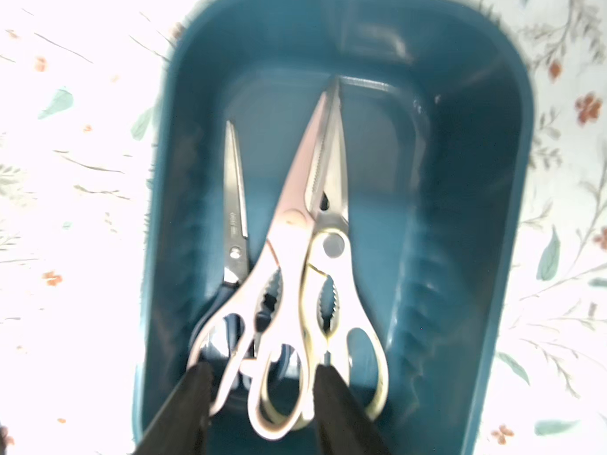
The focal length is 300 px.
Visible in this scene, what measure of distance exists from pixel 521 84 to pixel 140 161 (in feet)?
0.71

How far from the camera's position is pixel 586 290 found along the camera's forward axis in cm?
23.1

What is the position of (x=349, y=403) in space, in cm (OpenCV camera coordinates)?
(1.1, 4.0, 7.6)

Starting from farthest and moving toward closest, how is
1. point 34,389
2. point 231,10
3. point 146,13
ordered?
point 34,389
point 146,13
point 231,10

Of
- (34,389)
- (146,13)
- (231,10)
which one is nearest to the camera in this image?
(231,10)

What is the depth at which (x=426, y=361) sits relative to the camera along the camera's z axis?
0.644 feet

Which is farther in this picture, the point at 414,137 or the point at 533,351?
the point at 533,351

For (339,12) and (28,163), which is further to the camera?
(28,163)

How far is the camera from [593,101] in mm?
215

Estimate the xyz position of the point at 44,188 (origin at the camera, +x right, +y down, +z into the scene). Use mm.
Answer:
(-186, -26, 190)

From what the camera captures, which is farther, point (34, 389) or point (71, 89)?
point (34, 389)

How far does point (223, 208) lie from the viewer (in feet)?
0.65

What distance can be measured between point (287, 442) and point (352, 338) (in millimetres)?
74

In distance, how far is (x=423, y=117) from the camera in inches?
7.81

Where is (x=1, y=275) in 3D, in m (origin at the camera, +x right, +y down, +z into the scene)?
(-0.224, 0.034, 0.194)

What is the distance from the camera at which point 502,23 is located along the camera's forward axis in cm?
20.3

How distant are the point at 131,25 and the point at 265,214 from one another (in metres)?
0.15

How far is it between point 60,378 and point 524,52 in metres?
0.39

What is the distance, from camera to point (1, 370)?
8.02 inches

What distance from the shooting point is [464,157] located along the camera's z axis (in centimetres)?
17.8

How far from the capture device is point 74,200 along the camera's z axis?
0.632 feet

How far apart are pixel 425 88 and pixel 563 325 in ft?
0.59

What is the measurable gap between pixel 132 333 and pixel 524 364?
0.28m
